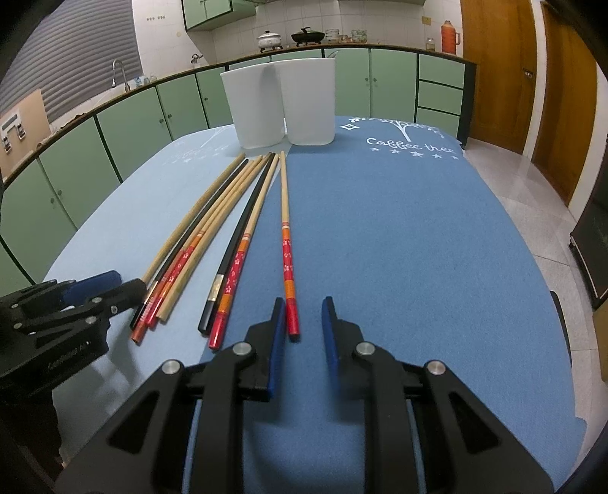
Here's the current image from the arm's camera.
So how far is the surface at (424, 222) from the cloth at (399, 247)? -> about 3.9 cm
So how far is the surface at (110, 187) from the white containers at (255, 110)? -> about 138.4 cm
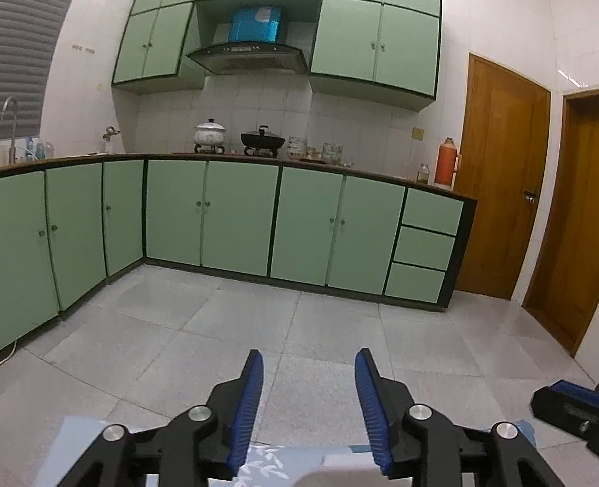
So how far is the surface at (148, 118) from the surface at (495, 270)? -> about 331.2 cm
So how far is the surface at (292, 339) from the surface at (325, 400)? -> about 40.2 cm
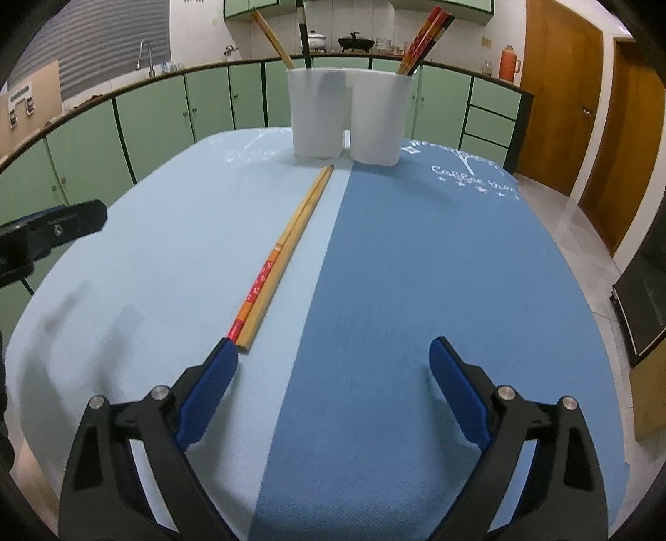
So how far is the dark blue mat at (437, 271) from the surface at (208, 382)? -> about 15.5 cm
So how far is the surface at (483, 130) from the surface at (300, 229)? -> about 189.0 cm
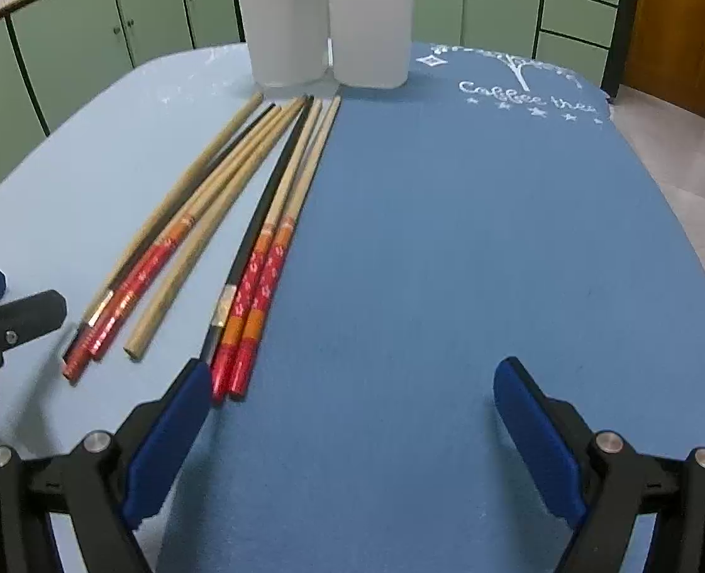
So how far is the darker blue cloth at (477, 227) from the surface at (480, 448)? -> about 10.7 cm
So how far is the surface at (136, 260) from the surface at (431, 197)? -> about 15.5 cm
